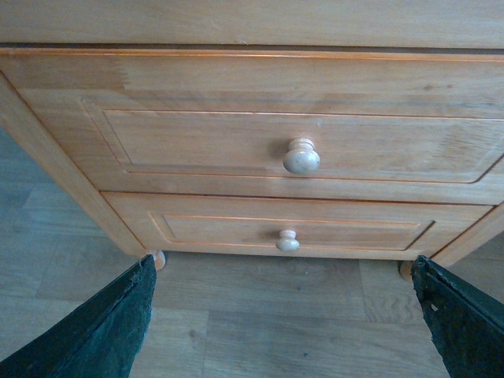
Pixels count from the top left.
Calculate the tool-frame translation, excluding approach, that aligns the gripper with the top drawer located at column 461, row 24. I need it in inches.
Go 3.6 in right and 2.6 in up.
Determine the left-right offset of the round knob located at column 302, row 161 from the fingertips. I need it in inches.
Should be 1.0 in right.
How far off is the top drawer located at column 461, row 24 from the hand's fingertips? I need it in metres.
approx 0.147 m
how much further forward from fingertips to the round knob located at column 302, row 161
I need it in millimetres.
116 mm or so.
